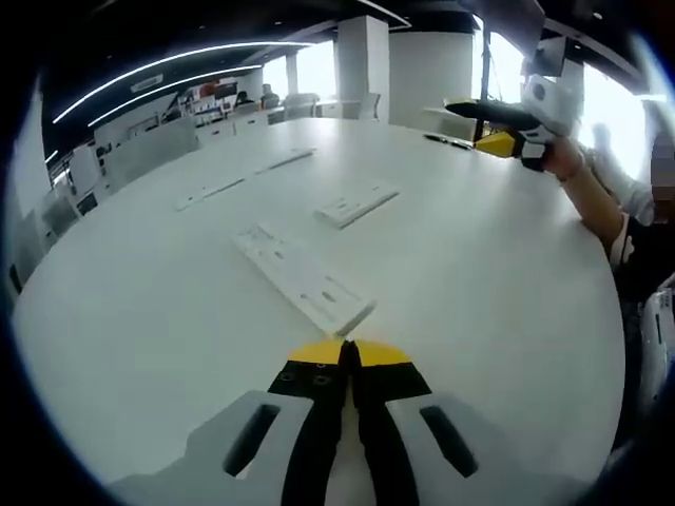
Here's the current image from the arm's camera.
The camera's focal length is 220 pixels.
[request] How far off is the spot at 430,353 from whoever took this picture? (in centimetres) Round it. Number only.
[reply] 12
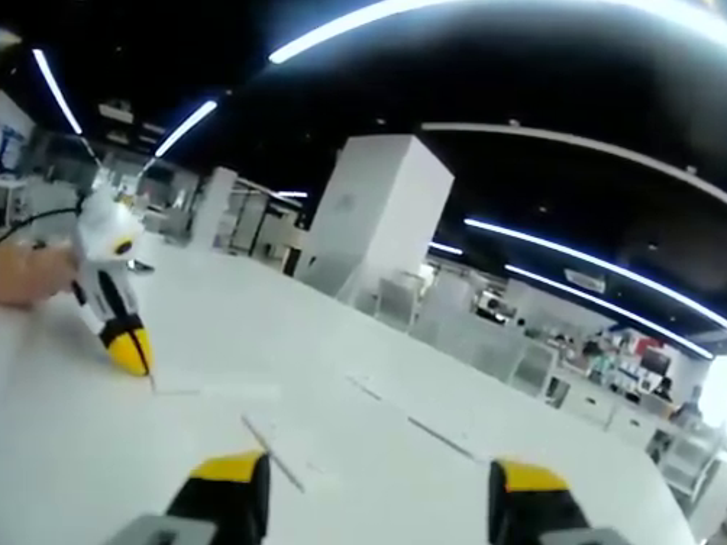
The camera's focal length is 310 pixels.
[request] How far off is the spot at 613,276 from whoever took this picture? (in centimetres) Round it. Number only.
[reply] 384
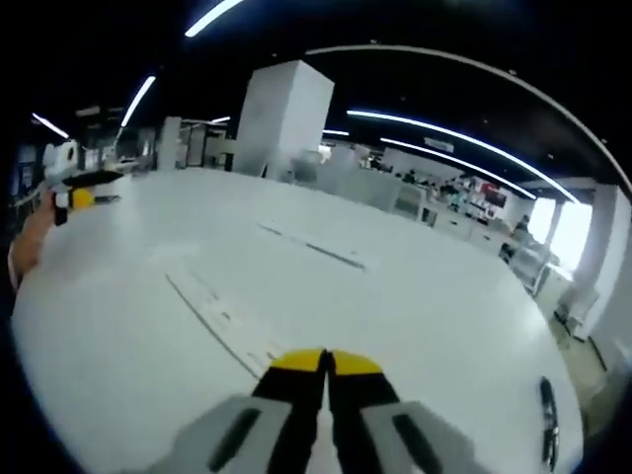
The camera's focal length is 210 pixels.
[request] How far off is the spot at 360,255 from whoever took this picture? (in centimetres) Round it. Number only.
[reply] 36
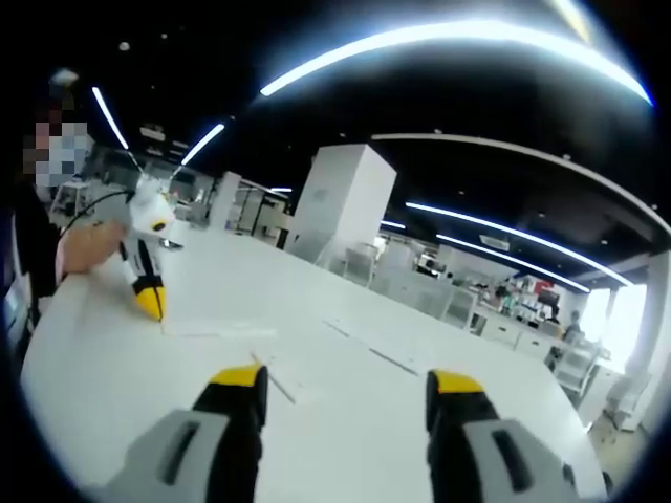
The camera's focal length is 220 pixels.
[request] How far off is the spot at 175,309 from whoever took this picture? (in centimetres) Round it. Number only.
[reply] 28
